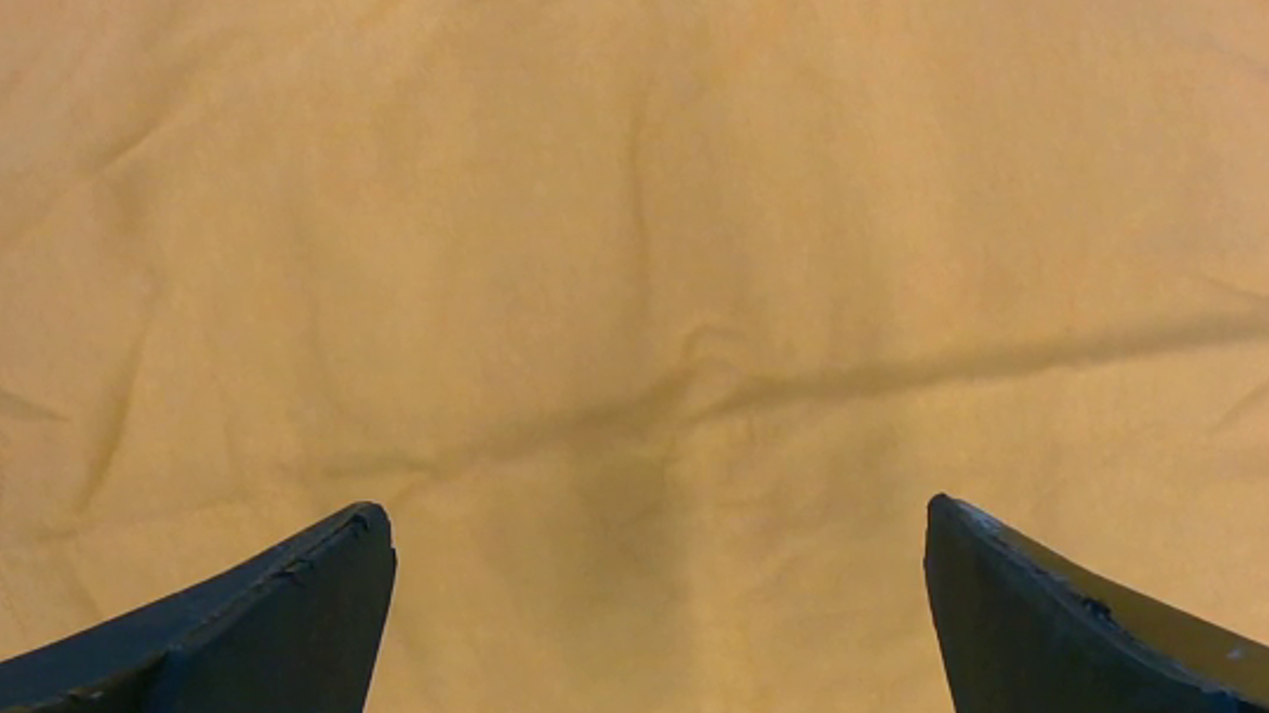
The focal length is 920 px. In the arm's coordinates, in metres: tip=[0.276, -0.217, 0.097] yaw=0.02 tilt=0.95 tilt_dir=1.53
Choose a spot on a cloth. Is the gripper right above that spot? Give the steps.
Cloth: pixel (643, 215)
Where the gripper would land: (630, 507)
Gap right in the picture ≈ 0.003 m
Gap up in the picture ≈ 0.074 m
Picture right, in the arm's axes = (cos(yaw), sin(yaw)) = (cos(0.02), sin(0.02)) = (1.000, 0.020)
Picture up, in the arm's axes = (-sin(yaw), cos(yaw)) = (-0.020, 1.000)
Move = gap right × picture right + gap up × picture up = 0.003 × (1.000, 0.020) + 0.074 × (-0.020, 1.000) = (0.002, 0.074) m
New position = tip + move = (0.276, -0.217) + (0.002, 0.074) = (0.278, -0.143) m
Distance to move = √(0.002² + 0.074²) = 0.074 m
Lined up (within 0.02 m)? 0.074 ≥ 0.02, so no
